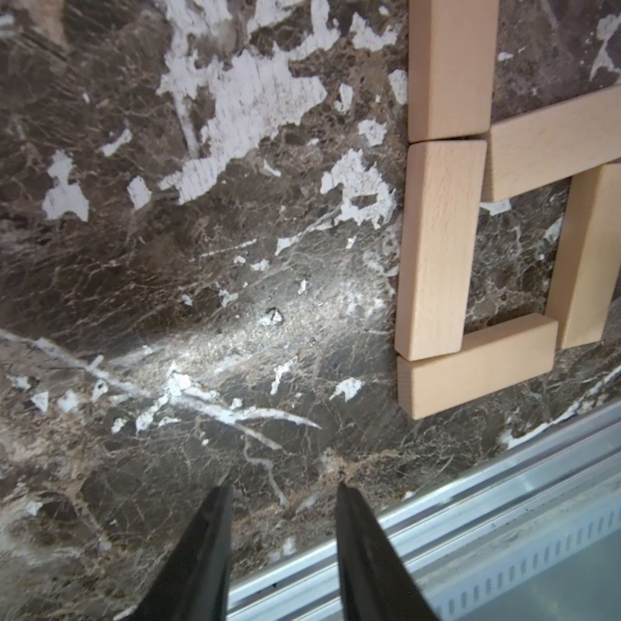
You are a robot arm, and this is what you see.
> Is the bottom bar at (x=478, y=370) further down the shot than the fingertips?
No.
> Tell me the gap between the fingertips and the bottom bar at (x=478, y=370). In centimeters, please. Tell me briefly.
Estimated at 13.4 centimeters.
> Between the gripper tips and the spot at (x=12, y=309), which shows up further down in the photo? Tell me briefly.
In the photo, the gripper tips appear further down.
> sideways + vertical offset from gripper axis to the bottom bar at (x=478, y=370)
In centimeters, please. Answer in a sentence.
It's 10.0 centimeters to the right and 2.0 centimeters down in the gripper's frame.
